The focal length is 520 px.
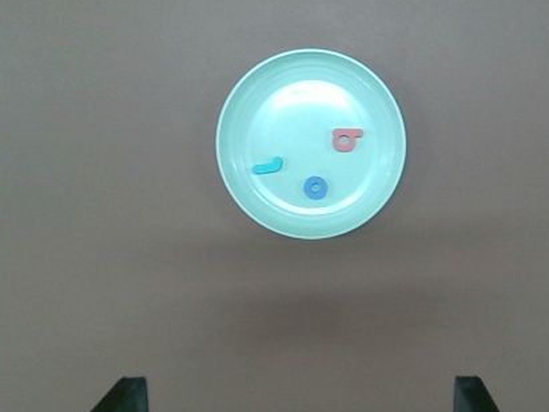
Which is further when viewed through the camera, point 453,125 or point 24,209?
point 24,209

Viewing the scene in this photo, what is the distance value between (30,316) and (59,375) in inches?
3.03

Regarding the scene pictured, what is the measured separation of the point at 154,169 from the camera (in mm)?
585

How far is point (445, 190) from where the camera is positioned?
55.4cm

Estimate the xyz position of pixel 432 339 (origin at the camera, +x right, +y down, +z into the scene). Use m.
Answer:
(0.181, 0.153, 0.582)

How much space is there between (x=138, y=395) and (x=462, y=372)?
0.523m

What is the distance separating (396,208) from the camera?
22.17 inches

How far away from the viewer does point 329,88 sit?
1.789 ft

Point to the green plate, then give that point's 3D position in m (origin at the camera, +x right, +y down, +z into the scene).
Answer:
(245, 92), at (-0.030, -0.118, 0.544)

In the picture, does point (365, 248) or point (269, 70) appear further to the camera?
point (365, 248)

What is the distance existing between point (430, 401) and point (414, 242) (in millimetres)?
193

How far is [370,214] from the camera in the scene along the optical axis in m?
0.542

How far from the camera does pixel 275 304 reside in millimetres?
596

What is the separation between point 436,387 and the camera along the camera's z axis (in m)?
0.591

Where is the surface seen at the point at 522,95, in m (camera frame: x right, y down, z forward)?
(0.268, -0.119, 0.527)

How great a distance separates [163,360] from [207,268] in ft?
0.404

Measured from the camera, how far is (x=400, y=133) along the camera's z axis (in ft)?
1.725

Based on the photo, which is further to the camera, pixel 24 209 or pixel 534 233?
pixel 24 209
